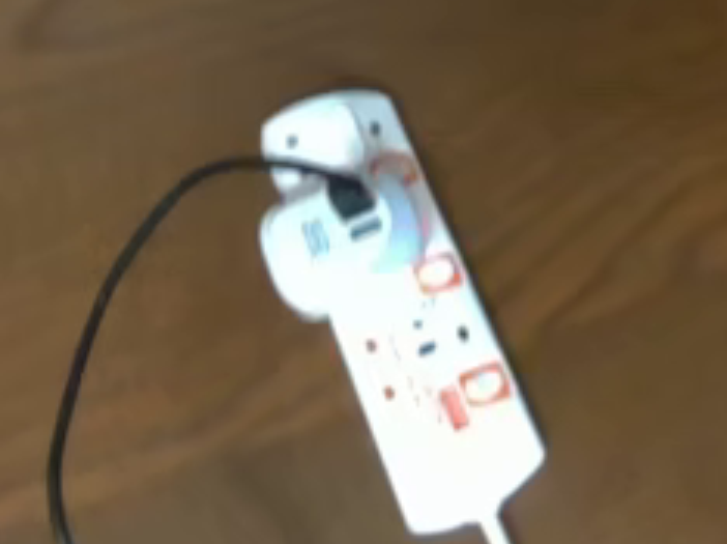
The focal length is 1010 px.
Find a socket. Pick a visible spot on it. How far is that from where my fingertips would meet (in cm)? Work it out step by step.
Where the fingertips would meet: at (367, 502), depth ≈ 9.5 cm
Socket: at (427, 368), depth ≈ 45.0 cm
Ahead = object depth - fingertip depth = 45.0 - 9.5 = 35.5 cm
Right of the fingertips ≈ 2.6 cm
Down from the fingertips ≈ 7.0 cm
Distance = √(ahead² + right² + down²) = √(35.5² + 2.6² + 7.0²) = 36.3 cm
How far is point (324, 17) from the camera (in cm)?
56.1
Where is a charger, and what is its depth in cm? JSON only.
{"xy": [346, 237], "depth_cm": 44.3}
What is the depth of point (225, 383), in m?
0.48
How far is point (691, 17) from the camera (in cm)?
54.2
